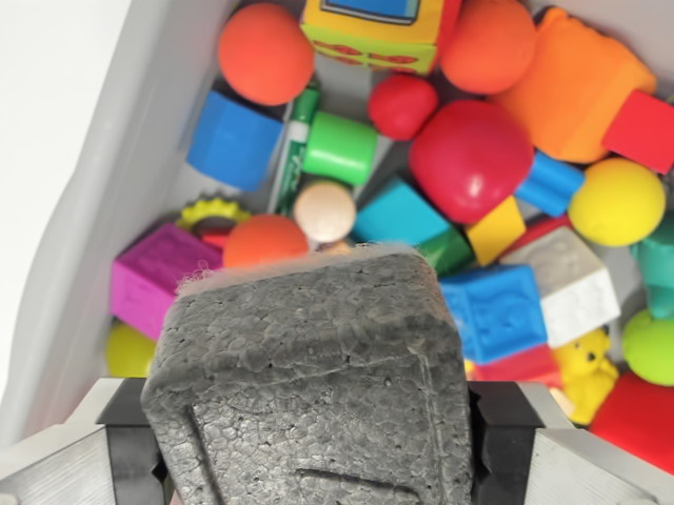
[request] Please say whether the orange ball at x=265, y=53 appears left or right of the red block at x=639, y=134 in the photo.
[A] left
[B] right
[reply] [A]
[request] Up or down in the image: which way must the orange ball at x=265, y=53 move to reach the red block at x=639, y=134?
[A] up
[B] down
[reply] [B]
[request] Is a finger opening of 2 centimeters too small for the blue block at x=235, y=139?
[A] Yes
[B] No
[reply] [A]
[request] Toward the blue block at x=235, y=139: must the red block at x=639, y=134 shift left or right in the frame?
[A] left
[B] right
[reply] [A]
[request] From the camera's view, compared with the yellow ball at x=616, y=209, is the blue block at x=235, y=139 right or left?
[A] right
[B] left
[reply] [B]
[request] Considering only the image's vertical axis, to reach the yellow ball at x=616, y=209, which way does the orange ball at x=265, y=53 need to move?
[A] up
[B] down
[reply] [B]
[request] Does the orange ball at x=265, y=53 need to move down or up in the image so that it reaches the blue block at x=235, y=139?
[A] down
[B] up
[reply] [A]
